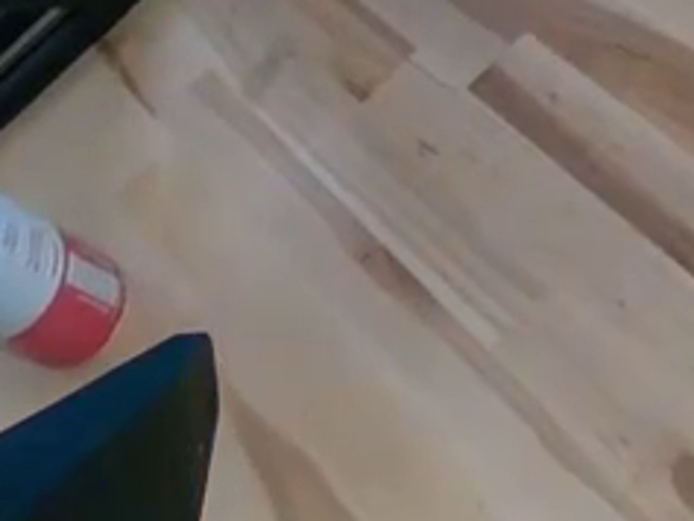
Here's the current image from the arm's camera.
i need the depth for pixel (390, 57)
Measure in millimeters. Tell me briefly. Pixel (390, 57) sits 519 millimeters from the camera.
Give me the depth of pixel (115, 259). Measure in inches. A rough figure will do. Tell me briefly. Pixel (115, 259) appears at a camera distance of 21 inches.
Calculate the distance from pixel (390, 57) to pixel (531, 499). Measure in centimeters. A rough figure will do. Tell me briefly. distance from pixel (390, 57) to pixel (531, 499) is roughly 25 centimeters
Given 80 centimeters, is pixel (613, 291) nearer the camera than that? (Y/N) Y.
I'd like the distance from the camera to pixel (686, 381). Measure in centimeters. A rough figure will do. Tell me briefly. Pixel (686, 381) sits 39 centimeters from the camera.
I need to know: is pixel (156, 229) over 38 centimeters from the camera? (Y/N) Y.
